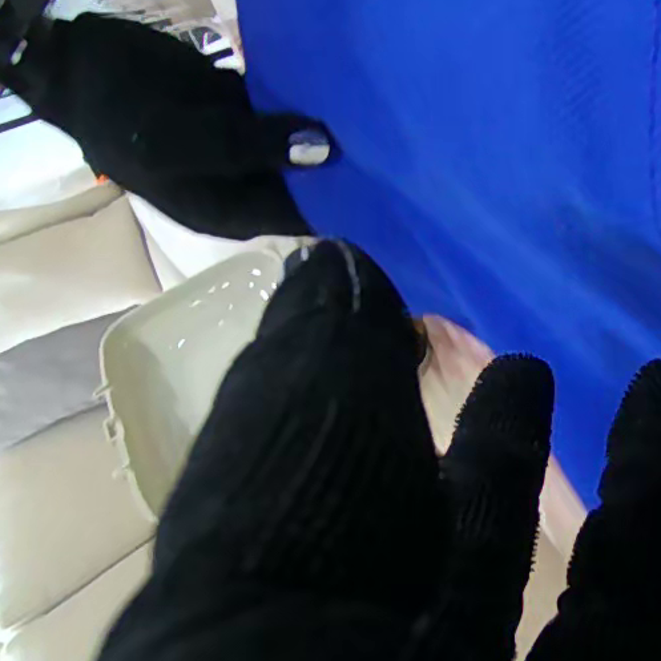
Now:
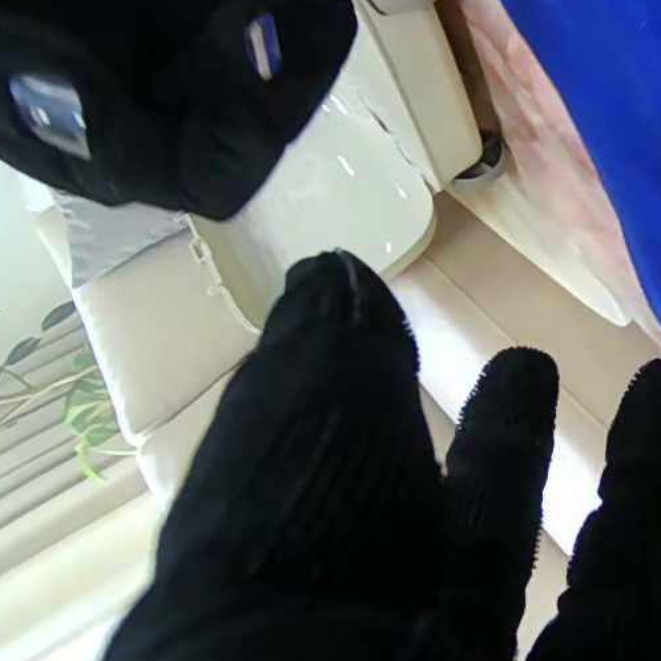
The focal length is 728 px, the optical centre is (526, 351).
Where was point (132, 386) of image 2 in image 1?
[13, 570]
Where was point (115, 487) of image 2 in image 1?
out of view
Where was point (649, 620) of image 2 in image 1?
on the gripper
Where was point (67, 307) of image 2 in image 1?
out of view
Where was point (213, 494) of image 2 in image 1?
on the gripper
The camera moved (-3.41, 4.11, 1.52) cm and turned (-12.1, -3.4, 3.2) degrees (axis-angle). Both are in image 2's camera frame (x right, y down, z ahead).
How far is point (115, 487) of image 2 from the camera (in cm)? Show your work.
Match in image 1: out of view, so can't triangulate
Estimated depth: about 54.8 cm
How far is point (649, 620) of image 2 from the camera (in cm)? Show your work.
Match in image 1: it moves with the camera, so can't triangulate
Estimated depth: about 11.5 cm
